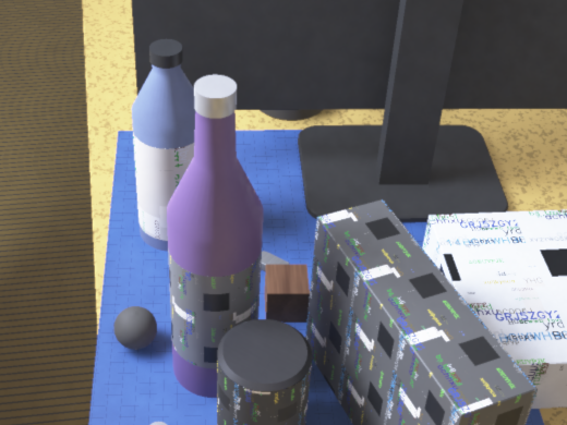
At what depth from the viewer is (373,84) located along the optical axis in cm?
101.1

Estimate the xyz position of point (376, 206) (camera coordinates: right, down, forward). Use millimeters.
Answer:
(77, -5, 801)

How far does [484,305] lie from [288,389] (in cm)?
22.8

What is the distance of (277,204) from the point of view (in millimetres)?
1047

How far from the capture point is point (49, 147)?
7.662 feet

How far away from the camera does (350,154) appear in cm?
110.6

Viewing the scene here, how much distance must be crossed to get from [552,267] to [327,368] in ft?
0.764

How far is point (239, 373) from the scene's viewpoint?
0.723 metres

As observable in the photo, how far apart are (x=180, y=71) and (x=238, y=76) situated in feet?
0.408

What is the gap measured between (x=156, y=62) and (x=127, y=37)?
0.464 metres

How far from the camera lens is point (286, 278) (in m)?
0.904

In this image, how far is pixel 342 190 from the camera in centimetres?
105.6

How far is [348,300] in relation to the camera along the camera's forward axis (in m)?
0.770

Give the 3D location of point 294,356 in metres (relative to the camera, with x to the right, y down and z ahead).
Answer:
(0.009, 0.112, 0.738)

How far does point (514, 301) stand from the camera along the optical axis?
2.838 ft

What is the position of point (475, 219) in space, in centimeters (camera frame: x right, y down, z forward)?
(18.8, 0.7, 94.8)
